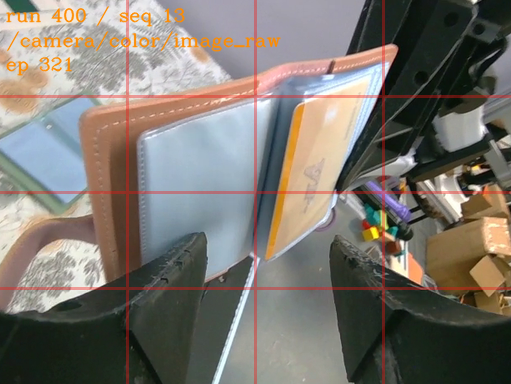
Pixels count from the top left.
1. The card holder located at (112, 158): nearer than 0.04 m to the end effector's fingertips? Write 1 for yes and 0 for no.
0
